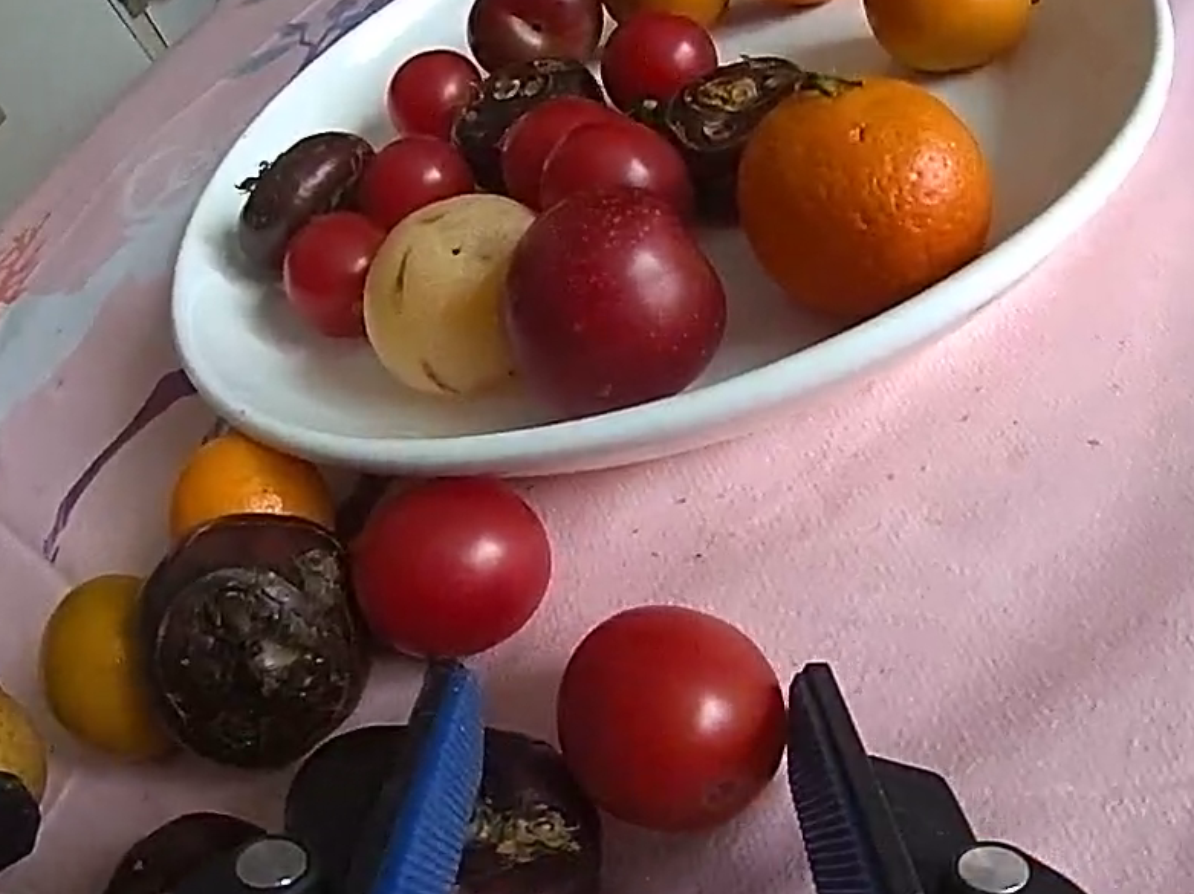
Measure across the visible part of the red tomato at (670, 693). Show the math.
Physical size ≈ 2.9 cm
Edges: (670, 607), (670, 830)
Apparent size = 830 − 607 = 223 px
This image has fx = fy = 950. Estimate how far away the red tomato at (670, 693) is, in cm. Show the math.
Distance from the camera = focal length × physical size ÷ apparent size = 950 × 2.9 ÷ 223 = 12.4 cm
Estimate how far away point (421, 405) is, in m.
0.19
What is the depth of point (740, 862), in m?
0.12
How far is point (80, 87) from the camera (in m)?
1.20
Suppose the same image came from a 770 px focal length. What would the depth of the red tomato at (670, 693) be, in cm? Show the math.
Distance from the camera = focal length × physical size ÷ apparent size = 770 × 2.9 ÷ 223 = 10.0 cm
